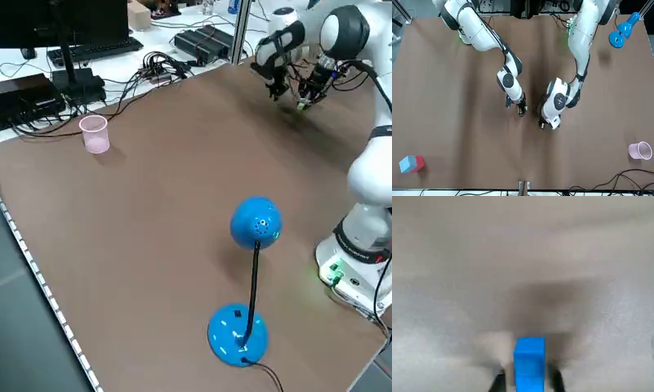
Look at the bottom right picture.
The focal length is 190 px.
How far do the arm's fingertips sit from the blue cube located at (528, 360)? My estimate: 0.043 m.
